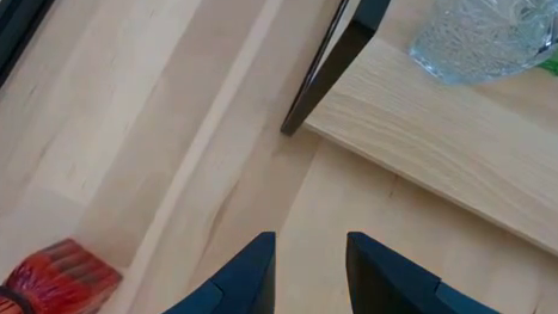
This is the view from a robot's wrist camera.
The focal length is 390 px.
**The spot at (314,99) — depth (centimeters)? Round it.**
23 centimeters

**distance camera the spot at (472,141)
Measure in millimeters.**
303 millimeters

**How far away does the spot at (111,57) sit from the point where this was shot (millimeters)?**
310 millimeters

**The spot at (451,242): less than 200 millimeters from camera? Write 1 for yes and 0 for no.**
0

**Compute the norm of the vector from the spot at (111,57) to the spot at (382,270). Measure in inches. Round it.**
12 inches

